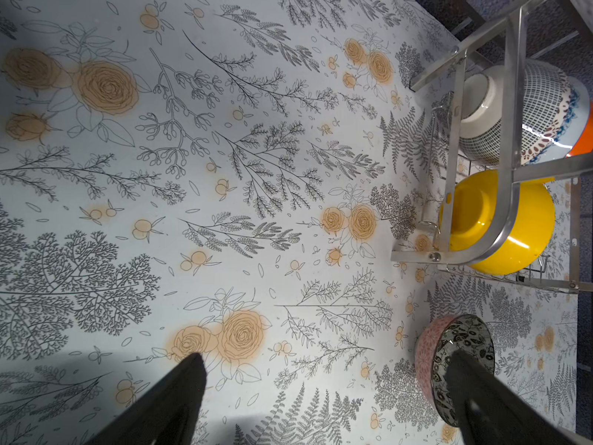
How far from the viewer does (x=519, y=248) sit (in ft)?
0.70

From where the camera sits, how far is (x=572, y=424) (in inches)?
18.78

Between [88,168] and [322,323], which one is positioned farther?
[322,323]

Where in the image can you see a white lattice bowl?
(523,112)

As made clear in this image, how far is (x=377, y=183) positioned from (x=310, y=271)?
0.14 meters

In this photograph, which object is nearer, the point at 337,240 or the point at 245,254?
the point at 245,254

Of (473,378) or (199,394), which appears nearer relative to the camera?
(473,378)

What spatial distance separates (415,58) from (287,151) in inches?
9.91

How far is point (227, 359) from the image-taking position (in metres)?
0.23

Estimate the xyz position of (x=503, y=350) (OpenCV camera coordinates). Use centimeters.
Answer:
(35.7, 20.6, 39.4)

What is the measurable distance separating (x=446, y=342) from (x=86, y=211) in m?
0.42

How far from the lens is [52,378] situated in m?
0.19

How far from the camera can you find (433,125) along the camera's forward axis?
1.151ft

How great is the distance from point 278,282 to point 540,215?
254 millimetres

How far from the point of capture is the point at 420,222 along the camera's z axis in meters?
0.33

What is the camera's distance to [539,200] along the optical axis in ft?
0.69

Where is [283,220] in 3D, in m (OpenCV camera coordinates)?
(-0.012, -0.002, 0.261)

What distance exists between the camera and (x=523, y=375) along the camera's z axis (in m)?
0.41
